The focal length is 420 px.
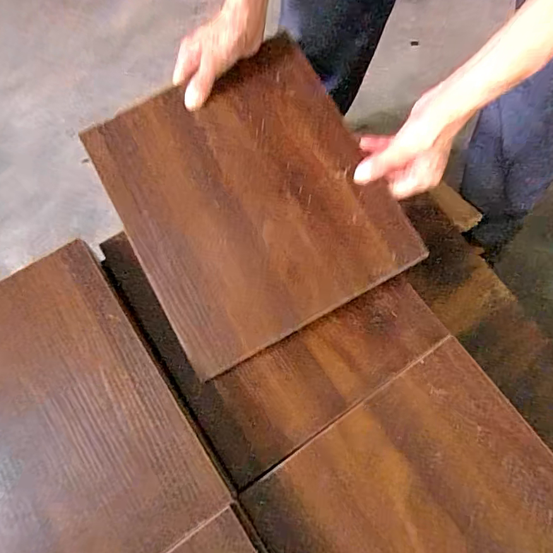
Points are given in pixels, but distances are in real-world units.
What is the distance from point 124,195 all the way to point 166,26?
106.0 cm

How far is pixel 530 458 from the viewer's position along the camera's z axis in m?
0.46

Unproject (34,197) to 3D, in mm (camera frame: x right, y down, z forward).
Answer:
(-595, -193, 1034)

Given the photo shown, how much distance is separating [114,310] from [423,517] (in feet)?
1.31

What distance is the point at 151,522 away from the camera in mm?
401

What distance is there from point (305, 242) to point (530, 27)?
289 mm

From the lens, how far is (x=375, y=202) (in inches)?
19.85

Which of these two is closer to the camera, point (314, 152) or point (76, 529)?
point (76, 529)

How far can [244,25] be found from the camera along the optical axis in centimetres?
49.1

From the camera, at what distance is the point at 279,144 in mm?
522

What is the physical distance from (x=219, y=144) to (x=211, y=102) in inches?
2.10

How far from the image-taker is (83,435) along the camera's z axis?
43.1 centimetres

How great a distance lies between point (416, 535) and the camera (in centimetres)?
43.2

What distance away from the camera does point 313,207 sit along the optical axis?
1.672 ft

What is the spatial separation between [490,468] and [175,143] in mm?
523

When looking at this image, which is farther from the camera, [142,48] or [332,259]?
[142,48]

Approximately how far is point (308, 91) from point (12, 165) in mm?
891

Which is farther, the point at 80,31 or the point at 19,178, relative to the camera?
the point at 80,31

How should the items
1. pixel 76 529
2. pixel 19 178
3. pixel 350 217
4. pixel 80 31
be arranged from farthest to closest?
pixel 80 31
pixel 19 178
pixel 350 217
pixel 76 529

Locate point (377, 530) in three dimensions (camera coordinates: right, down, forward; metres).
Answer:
(0.103, 0.258, 0.428)

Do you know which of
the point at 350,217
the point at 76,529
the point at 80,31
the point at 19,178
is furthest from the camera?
the point at 80,31

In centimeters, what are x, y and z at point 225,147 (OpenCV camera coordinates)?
(-6.3, -16.0, 52.2)

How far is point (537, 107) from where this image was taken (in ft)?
2.25
